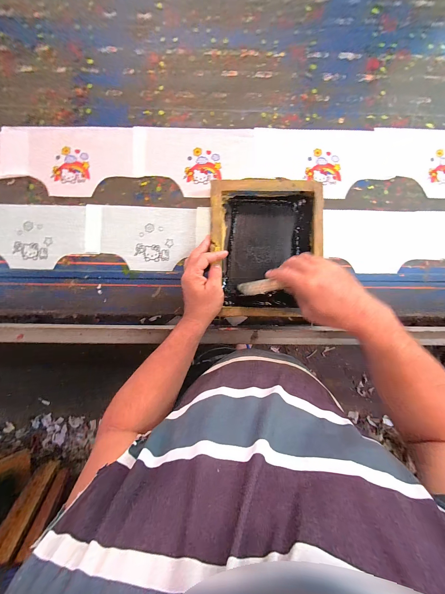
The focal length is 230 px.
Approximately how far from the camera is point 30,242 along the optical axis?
19.54 inches

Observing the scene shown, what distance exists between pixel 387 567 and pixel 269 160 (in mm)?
604

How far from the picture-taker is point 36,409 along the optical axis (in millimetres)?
1352

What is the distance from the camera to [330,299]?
0.326 metres

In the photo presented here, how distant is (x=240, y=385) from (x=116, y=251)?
0.371 meters

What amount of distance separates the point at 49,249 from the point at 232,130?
0.474 m

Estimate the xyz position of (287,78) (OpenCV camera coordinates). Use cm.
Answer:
(14.5, -48.5, 51.5)

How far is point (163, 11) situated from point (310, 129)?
0.425 meters

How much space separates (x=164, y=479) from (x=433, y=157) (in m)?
0.771

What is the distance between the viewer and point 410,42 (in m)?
0.524

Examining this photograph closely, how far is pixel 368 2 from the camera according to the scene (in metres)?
0.520

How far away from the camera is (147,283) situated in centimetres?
49.0

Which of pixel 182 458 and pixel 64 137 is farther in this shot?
pixel 64 137

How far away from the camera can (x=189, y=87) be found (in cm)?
50.5

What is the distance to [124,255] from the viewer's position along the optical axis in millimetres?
494

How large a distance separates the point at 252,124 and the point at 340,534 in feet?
2.157

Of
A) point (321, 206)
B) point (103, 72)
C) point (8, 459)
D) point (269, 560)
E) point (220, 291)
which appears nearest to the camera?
point (269, 560)

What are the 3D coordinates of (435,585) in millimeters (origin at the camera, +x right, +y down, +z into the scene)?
(152, 205, 165)

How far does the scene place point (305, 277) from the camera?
0.340 meters

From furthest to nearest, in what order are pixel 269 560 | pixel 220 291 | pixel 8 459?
pixel 8 459 → pixel 220 291 → pixel 269 560

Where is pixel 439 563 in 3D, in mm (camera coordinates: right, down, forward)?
(166, 203, 177)

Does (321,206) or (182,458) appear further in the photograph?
(321,206)
